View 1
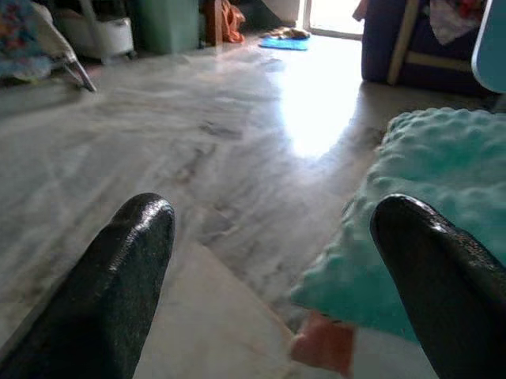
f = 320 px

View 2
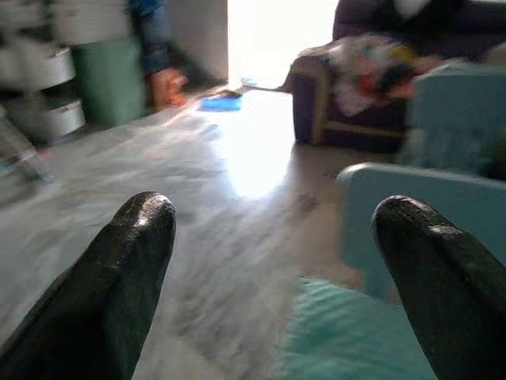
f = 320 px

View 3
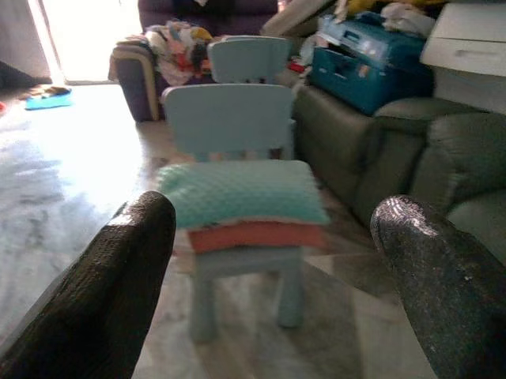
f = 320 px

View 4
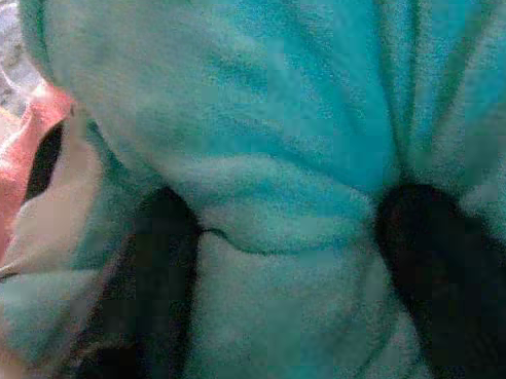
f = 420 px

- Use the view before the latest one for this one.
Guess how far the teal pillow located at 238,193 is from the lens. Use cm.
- Estimated at 79.9cm.
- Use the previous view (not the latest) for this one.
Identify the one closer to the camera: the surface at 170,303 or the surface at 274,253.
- Looks like the surface at 274,253.
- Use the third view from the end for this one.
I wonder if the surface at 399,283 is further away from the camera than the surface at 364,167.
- No.
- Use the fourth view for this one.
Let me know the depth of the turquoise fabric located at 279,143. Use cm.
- Roughly 7.4cm from the viewpoint.
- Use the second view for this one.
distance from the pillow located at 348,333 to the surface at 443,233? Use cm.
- Roughly 44.7cm in a straight line.
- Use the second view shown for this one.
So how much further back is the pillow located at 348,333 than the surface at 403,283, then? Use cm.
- Estimated 37.7cm.
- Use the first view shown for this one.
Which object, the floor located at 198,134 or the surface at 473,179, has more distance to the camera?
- The floor located at 198,134 is the farther one.
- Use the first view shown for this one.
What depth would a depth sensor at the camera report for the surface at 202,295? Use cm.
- 66.3cm.
